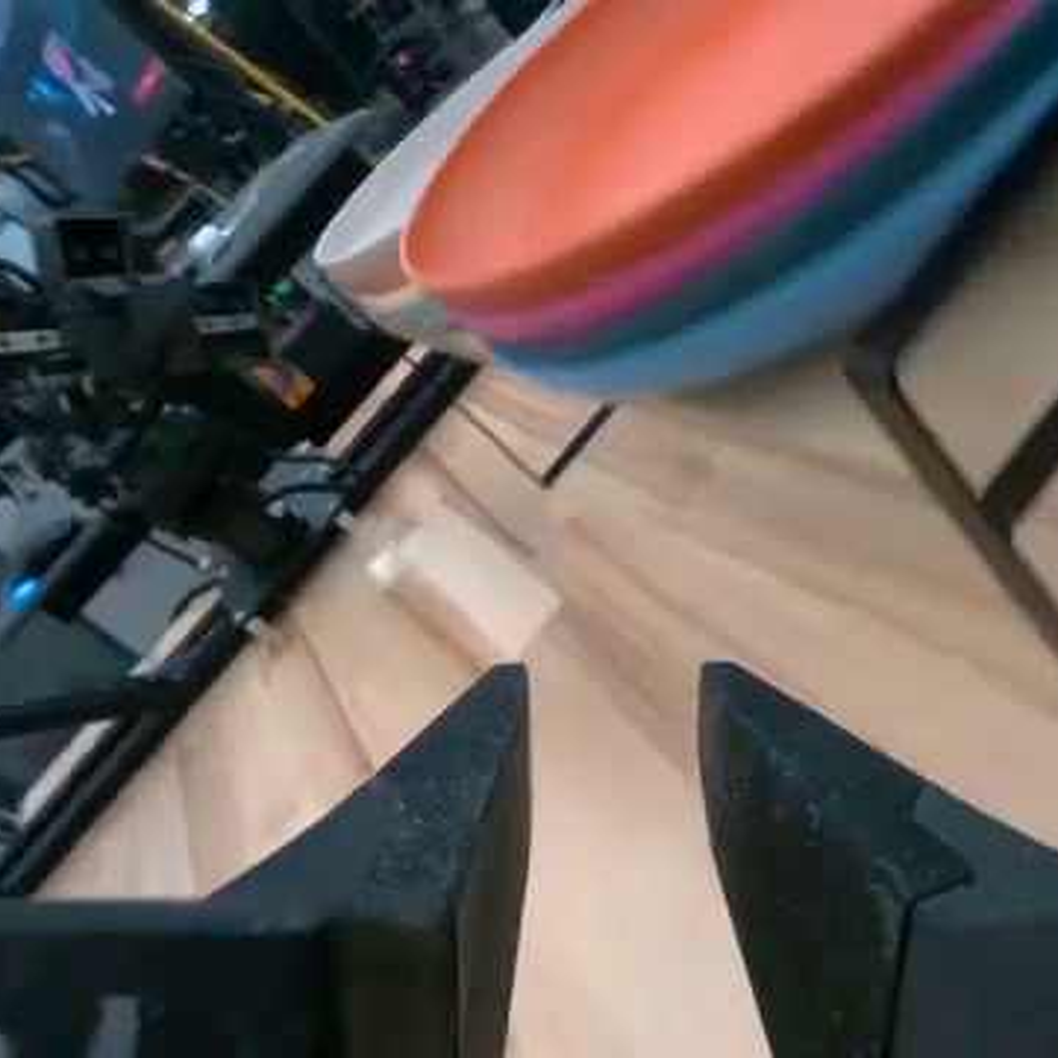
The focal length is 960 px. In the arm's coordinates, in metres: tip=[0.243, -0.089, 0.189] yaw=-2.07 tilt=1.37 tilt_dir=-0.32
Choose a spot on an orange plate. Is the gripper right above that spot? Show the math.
Orange plate: pixel (556, 180)
Where the gripper would land: below the picture
Offset right in the picture: about -0.009 m
Offset up in the picture: about 0.227 m
Picture right, in the arm's axes = (cos(yaw), sin(yaw)) = (cos(-2.07), sin(-2.07)) = (-0.479, -0.878)
Picture up, in the arm's axes = (-sin(yaw), cos(yaw)) = (0.878, -0.479)
Move = offset right * picture right + offset up * picture up = -0.009 * (-0.479, -0.878) + 0.227 * (0.878, -0.479) = (0.204, -0.101) m
New position = tip + move = (0.243, -0.089) + (0.204, -0.101) = (0.447, -0.190) m
Distance to move = sqrt(0.204^2 + (-0.101)^2) = 0.228 m
Lined up (within 0.02 m)? 0.228 >= 0.02, so no
